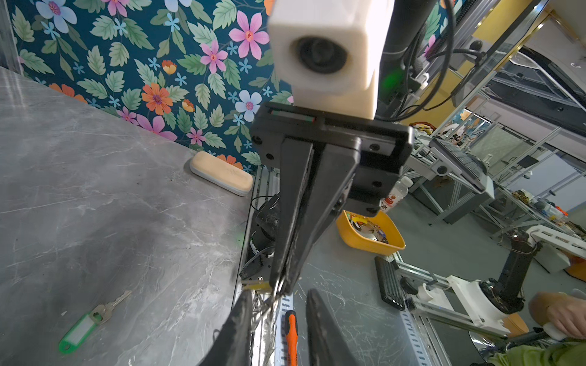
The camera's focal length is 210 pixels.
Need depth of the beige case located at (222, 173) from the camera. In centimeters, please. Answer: Approximately 57.0 centimeters.
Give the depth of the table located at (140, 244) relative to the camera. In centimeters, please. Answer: It's about 38.4 centimeters away.
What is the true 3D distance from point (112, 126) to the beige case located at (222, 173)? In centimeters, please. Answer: About 30.9 centimeters apart.
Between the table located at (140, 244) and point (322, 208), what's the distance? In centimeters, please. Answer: approx 40.4 centimeters
